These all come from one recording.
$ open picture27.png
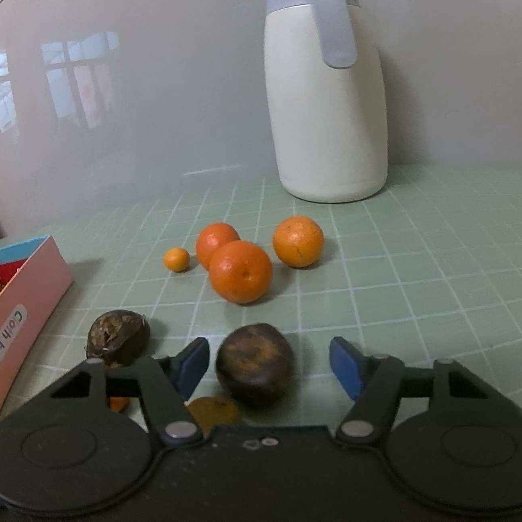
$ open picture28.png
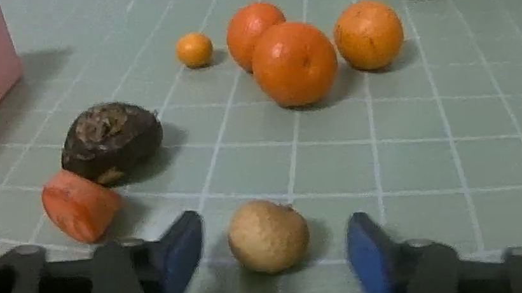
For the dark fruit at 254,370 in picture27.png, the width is 4.0 cm.
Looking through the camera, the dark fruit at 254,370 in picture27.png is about 13.5 cm away.
